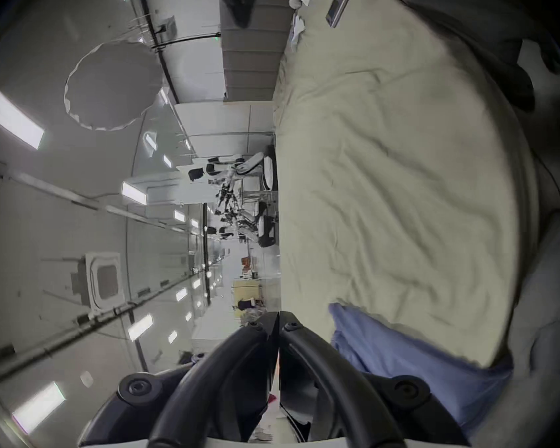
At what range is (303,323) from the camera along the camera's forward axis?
0.68 m

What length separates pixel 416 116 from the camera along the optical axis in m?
0.17

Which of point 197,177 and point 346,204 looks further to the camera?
point 197,177

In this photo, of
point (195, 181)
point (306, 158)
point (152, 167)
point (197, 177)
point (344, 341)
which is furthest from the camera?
point (152, 167)

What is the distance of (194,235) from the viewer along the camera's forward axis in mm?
8761

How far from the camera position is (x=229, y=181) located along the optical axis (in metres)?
2.56

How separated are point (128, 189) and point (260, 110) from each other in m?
3.41

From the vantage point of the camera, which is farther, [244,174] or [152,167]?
[152,167]

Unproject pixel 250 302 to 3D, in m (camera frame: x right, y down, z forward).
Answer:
(-1.244, 3.326, 7.439)

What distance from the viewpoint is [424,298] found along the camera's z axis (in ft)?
0.58

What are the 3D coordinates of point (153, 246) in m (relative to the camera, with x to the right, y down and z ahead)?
(-5.724, 0.952, 7.183)

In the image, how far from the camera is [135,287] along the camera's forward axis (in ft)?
18.28

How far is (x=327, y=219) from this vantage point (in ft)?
1.54

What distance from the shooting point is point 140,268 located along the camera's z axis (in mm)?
6098

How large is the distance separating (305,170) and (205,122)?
3.13 metres

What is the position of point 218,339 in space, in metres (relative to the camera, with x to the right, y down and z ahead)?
(-2.382, 4.432, 6.090)

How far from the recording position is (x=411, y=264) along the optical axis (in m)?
0.21

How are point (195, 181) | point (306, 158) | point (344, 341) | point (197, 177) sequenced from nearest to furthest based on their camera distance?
1. point (344, 341)
2. point (306, 158)
3. point (197, 177)
4. point (195, 181)

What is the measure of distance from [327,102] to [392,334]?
51.5 cm

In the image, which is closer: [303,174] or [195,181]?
[303,174]

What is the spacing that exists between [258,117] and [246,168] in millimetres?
1079

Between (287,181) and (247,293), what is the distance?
7767 millimetres

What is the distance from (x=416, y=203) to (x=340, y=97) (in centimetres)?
29.7
